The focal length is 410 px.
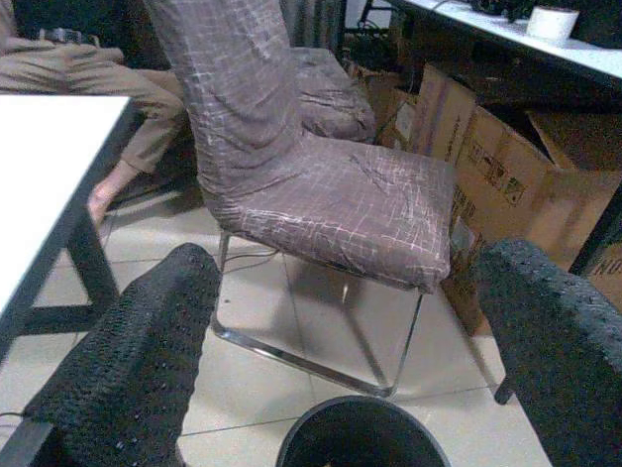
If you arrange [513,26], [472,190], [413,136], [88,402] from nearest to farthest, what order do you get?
[88,402] < [513,26] < [472,190] < [413,136]

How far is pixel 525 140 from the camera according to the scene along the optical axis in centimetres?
79.0

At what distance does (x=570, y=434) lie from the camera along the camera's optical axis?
0.221 ft

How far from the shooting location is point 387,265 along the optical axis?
648mm

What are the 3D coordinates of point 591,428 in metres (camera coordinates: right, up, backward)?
(0.043, -0.030, -0.062)

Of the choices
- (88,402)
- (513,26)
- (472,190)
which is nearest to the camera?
(88,402)

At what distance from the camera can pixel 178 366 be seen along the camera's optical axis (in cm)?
7.7

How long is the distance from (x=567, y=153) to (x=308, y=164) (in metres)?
0.480

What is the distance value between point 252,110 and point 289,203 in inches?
7.37

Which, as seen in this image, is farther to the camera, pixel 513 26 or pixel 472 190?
pixel 472 190

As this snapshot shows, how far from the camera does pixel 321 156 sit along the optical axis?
87.1 centimetres

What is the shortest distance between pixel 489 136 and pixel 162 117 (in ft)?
2.711

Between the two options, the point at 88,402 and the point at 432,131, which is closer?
the point at 88,402

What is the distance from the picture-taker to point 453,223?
104.8 cm

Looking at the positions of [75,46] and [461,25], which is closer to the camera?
[461,25]

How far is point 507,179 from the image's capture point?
2.761ft

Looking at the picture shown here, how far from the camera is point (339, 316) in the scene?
3.409 feet

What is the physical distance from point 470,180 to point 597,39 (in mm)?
362

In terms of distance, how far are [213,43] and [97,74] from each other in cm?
62.7

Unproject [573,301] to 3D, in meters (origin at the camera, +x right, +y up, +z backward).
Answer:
(0.044, -0.012, -0.068)

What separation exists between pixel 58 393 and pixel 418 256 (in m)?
0.617

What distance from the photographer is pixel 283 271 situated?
1.148 m

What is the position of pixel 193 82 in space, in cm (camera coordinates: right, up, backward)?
(-17.5, 22.5, -60.8)
